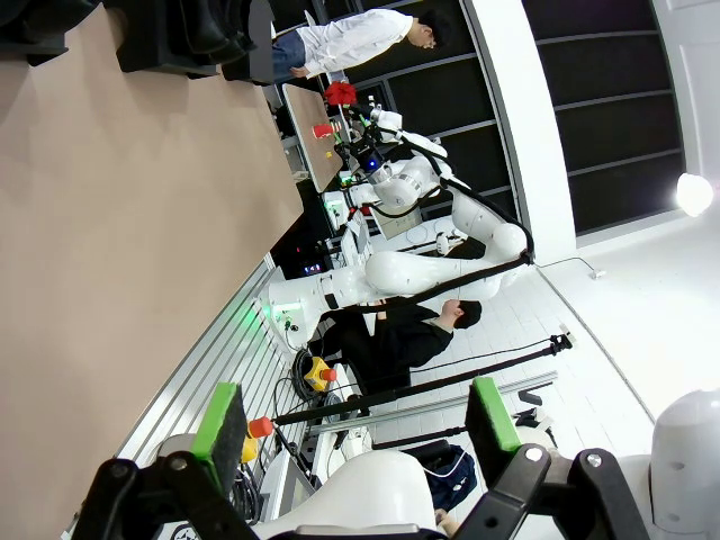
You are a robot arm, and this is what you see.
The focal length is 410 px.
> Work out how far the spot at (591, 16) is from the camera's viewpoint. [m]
2.932
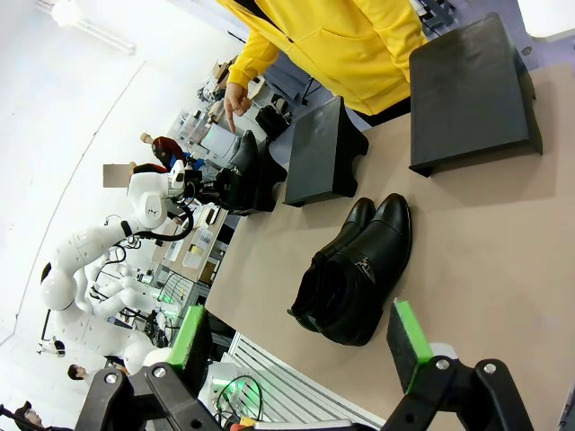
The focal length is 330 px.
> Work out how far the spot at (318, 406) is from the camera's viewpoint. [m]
0.682
